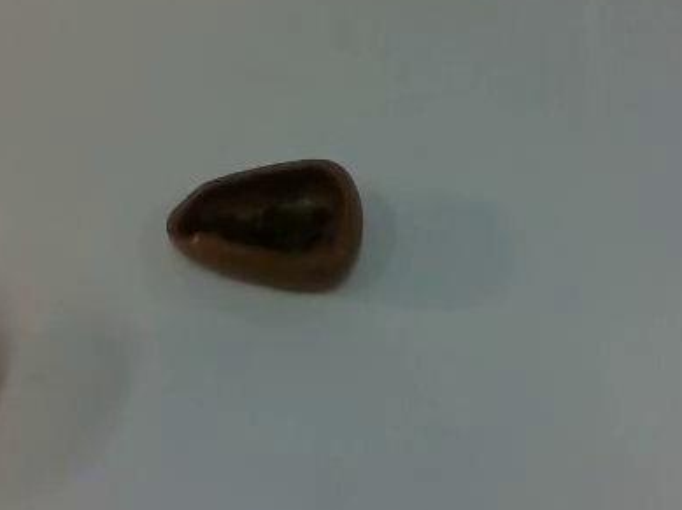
how about point (589, 421), is it farther than 20 centimetres from the camera
(yes/no)
Yes.
how about point (614, 148), is it farther than 20 centimetres from the camera
(yes/no)
Yes.
how about point (90, 311), is it farther than 110 centimetres from the camera
(yes/no)
No.
how about point (118, 127), is it farther than 75 centimetres from the camera
(yes/no)
No.
how about point (335, 463), is it farther than 100 centimetres from the camera
(yes/no)
No.
how about point (130, 25), is it farther than 150 centimetres from the camera
(yes/no)
No.
How much distance separates the camera from point (679, 95)? Answer in a sentence.
Point (679, 95) has a depth from the camera of 60.1 centimetres.
